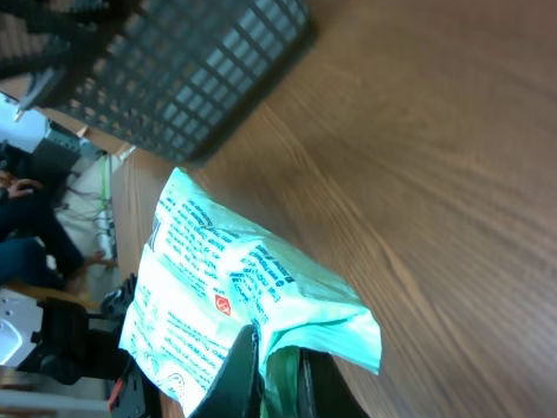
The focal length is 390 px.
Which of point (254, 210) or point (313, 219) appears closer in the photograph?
point (313, 219)

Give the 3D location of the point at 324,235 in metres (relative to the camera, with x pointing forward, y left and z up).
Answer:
(0.455, -0.055, -0.031)

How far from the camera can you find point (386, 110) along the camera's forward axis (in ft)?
1.565

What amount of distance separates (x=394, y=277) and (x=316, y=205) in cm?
14.5

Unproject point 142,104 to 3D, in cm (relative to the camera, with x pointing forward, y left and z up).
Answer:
(56.9, 20.2, 15.5)

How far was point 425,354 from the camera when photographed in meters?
0.328

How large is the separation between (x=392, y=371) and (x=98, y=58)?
504 millimetres

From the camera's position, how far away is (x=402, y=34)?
0.518m

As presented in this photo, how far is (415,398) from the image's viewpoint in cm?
31.8

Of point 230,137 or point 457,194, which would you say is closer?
point 457,194

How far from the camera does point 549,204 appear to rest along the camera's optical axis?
1.039 feet

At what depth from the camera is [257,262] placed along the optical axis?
0.367 feet

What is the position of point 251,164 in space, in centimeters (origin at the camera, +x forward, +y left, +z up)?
(61.3, 4.3, 7.2)

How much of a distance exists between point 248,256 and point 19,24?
215 millimetres

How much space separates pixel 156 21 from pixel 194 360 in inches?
19.00

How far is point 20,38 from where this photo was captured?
0.224 metres

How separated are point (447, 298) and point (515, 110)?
196mm

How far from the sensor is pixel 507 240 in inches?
12.80

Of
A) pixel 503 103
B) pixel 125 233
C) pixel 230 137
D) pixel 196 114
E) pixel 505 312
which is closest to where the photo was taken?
pixel 505 312

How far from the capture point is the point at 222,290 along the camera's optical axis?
5.14 inches

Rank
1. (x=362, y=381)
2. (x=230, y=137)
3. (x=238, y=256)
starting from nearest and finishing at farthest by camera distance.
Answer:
(x=238, y=256)
(x=362, y=381)
(x=230, y=137)

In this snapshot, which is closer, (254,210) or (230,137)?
(254,210)

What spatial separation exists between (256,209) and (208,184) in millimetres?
150
